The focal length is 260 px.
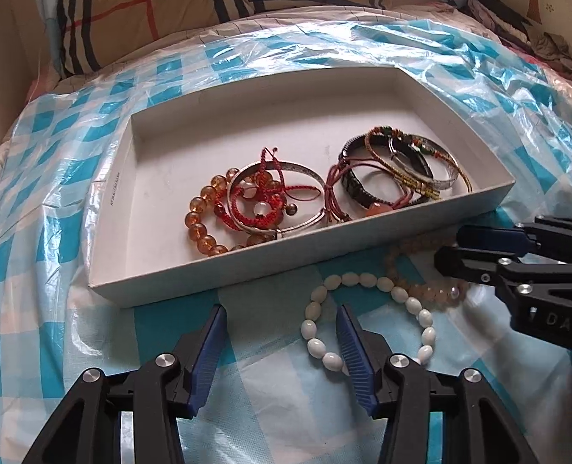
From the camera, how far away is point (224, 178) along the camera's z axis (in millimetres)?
179

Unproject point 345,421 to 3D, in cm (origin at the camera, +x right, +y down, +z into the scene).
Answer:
(2.7, 8.4, 9.2)

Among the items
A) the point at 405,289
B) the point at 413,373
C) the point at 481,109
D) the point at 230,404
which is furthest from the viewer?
the point at 481,109

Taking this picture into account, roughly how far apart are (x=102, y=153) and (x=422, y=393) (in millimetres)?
359

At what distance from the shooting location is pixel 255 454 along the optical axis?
0.083m

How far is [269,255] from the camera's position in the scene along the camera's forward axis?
12.5 centimetres

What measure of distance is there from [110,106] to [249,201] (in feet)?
1.361

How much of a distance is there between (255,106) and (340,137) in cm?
9.2

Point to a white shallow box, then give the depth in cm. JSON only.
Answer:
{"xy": [163, 282], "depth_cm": 11.9}

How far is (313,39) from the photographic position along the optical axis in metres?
0.431

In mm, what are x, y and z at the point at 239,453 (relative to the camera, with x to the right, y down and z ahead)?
(-20, 97, 83)

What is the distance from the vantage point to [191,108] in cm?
22.0

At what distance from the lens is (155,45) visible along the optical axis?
0.552 meters

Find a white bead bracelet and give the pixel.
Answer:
(366, 282)

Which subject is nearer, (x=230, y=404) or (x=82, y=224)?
(x=230, y=404)

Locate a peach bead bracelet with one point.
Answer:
(429, 286)

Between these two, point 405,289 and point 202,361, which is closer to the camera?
point 202,361

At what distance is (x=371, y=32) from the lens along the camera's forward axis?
455 millimetres

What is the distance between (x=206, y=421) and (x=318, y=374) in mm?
58

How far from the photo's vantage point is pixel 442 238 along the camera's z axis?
0.151m
